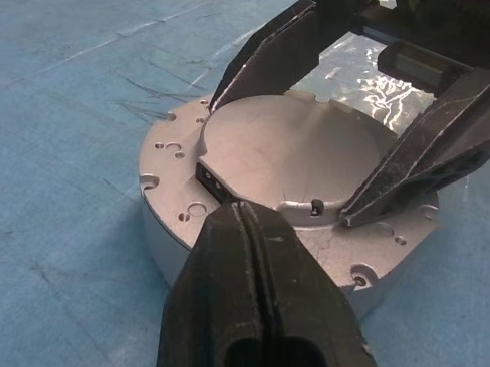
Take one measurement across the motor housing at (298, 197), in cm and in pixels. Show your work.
Actual span ≈ 8.5 cm
Edge pixels: (140, 171), (436, 221)
Span in the image = sqrt((436 - 140)^2 + (221 - 171)^2) = 300 px
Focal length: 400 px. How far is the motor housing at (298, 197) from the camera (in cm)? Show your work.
Depth = focal length * actual span / span in the image = 400 * 8.5 / 300 = 11.3 cm
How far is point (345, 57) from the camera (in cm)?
27.2
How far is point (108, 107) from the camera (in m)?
0.199
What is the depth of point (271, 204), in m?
0.104
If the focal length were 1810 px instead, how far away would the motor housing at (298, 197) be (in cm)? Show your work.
Depth = focal length * actual span / span in the image = 1810 * 8.5 / 300 = 51.3 cm
